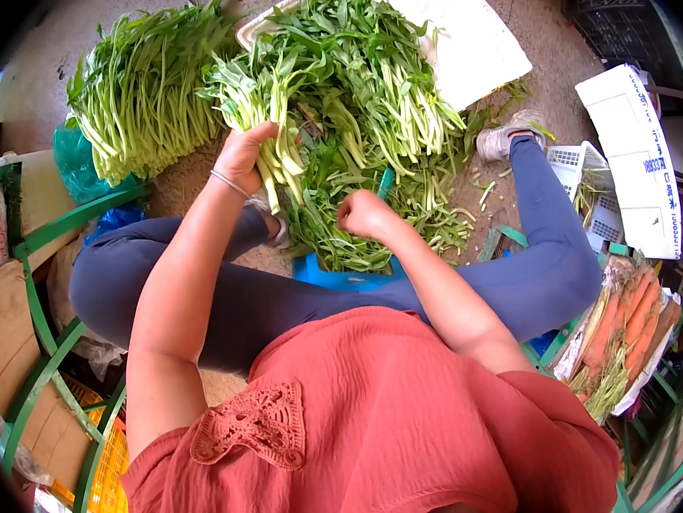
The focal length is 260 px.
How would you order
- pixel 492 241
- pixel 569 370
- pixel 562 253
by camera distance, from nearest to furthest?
pixel 562 253 → pixel 569 370 → pixel 492 241

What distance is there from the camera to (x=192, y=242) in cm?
23.2

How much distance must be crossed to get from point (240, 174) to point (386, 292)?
27.6cm

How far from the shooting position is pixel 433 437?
12.8cm

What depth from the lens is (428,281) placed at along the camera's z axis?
12.69 inches

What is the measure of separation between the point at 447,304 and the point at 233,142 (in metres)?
0.33

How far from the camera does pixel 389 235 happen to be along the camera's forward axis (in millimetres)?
345

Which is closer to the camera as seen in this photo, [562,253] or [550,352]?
[562,253]

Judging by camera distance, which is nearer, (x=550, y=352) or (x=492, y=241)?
(x=550, y=352)

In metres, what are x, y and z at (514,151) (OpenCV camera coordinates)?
(0.386, -0.243, 0.464)

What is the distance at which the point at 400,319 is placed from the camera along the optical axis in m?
0.28

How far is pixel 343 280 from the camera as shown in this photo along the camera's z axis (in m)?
0.51

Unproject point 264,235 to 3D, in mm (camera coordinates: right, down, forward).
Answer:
(-149, -41, 493)

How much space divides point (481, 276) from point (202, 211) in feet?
1.22

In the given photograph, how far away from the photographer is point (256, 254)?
63.0 cm

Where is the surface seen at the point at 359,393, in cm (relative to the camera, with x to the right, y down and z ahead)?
(1.4, 11.7, 20.2)

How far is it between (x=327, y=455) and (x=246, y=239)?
0.39 metres

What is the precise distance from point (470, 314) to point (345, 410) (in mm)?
201

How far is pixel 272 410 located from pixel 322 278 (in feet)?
1.14

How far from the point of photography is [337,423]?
17.2cm

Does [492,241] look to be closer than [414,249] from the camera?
No

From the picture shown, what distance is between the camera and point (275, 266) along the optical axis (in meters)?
0.65

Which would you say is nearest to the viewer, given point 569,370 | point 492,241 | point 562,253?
point 562,253
